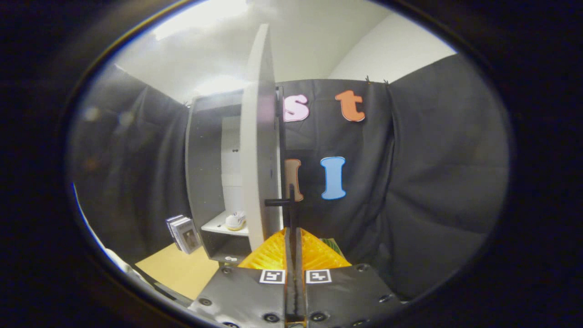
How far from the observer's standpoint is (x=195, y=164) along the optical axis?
0.515 m

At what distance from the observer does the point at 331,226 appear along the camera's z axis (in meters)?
1.012

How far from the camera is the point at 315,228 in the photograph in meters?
1.022

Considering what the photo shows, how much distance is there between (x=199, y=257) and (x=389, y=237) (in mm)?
1327

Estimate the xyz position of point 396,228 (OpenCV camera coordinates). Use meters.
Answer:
(0.702, 0.466, 0.786)

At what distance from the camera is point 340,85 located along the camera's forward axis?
0.940m

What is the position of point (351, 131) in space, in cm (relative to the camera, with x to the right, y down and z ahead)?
(38.8, -30.5, 94.7)

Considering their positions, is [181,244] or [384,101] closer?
[181,244]

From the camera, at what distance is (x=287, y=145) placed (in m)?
0.993

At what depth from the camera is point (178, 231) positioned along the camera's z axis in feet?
1.885

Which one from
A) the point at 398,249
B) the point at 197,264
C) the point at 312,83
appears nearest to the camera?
the point at 197,264

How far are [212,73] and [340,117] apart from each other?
1.923m

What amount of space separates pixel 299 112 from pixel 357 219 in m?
0.983

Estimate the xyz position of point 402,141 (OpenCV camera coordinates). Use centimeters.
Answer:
(73.8, -22.1, 81.7)

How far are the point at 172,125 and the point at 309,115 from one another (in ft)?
3.619

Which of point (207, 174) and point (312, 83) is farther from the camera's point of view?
point (312, 83)

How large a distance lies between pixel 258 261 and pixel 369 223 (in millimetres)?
1179

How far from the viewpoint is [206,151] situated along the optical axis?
60.0cm

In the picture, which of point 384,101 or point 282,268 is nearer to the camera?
point 282,268

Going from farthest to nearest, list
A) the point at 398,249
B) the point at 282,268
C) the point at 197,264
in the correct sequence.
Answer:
the point at 398,249 → the point at 197,264 → the point at 282,268

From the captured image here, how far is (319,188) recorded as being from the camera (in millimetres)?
996

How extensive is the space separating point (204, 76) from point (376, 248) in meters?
3.094

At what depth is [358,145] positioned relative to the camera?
3.120ft
